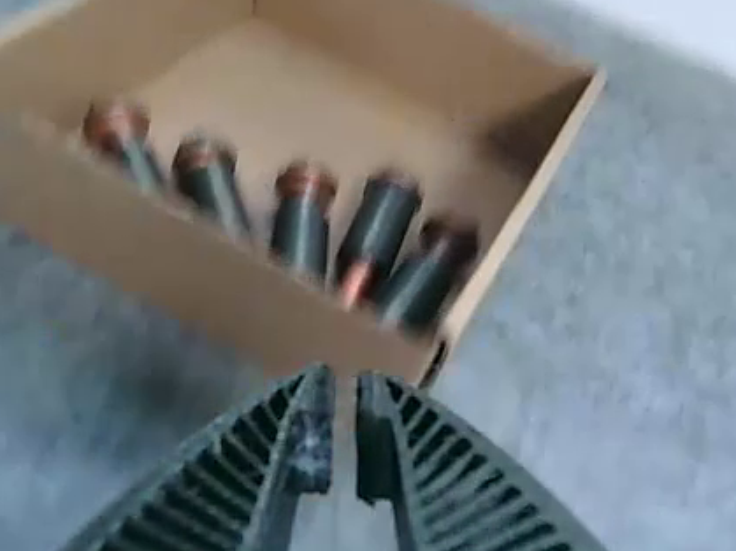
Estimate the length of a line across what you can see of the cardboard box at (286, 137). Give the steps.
Physical size ≈ 15.0 cm
Endpoints: (46, 3), (502, 259)
Size in the image = √((502 − 46)² + (259 − 3)²) = 523 px
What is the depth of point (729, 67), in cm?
42.4
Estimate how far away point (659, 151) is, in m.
0.357
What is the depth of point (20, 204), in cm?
22.3
